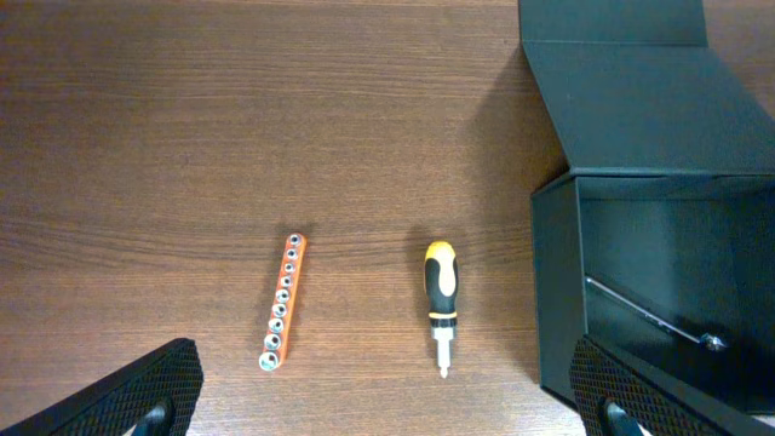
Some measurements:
Q1. How much space is there between your fingertips and the orange socket rail at (275, 339)? Report lengths in cm.
A1. about 27.8 centimeters

Q2. Depth reading at the yellow-black screwdriver at (440, 254)? Report lengths in cm.
A2. about 34.6 centimeters

Q3. Relative to my fingertips, how far to the side is the yellow-black screwdriver at (440, 254)? Report lengths in cm.
A3. right 4.5 centimeters

